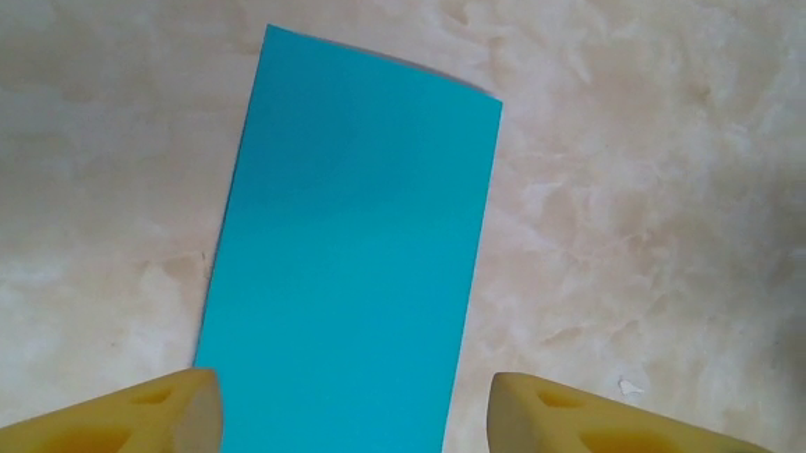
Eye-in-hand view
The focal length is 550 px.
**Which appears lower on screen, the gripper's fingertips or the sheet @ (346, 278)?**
the gripper's fingertips

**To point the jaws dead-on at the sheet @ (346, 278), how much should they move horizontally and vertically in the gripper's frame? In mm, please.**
3mm left, 40mm down

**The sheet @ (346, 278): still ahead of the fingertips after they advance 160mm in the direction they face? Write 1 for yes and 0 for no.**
0

